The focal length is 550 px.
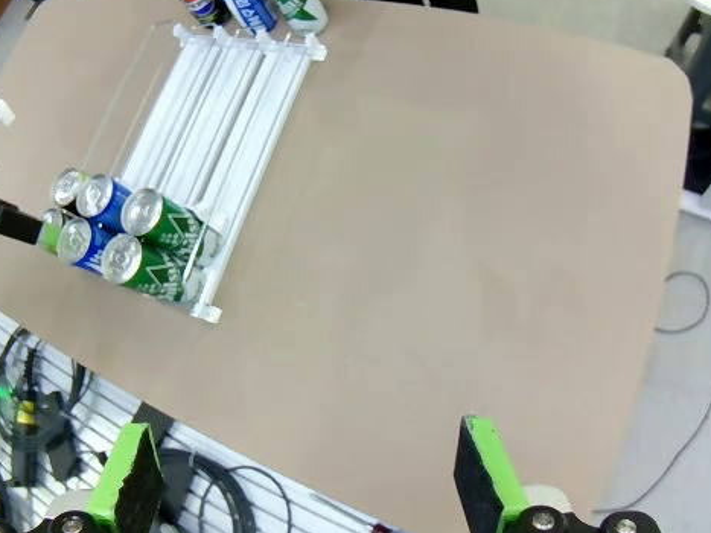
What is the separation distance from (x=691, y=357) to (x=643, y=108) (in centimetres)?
102.1

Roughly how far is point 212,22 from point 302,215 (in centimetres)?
34.1

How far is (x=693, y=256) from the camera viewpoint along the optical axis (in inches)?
53.05

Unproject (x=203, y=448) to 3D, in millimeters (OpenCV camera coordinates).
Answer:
(-217, 264, 751)

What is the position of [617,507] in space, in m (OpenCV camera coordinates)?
(0.695, 0.631, 1.252)

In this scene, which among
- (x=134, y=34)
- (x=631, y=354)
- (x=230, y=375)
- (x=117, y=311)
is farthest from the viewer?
(x=134, y=34)

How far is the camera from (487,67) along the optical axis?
0.622m

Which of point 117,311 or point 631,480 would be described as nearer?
point 117,311

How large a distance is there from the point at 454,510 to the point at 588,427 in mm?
157

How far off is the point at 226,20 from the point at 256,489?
680 millimetres

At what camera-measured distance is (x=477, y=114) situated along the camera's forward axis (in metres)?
0.612

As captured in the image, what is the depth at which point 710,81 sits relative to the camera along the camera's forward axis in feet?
3.810

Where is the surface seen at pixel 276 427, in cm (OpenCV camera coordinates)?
(-8.5, 17.6, 58.6)

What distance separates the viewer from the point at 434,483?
52.8cm

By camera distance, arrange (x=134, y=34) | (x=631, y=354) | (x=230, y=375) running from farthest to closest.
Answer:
(x=134, y=34)
(x=230, y=375)
(x=631, y=354)

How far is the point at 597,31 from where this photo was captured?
60.50 inches

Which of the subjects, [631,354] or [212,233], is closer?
[631,354]

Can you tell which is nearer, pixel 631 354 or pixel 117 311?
pixel 631 354

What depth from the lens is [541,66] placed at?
605 mm

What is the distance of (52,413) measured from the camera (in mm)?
829

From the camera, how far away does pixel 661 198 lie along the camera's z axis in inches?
20.98

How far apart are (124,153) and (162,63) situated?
0.505ft

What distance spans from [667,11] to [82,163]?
69.15 inches
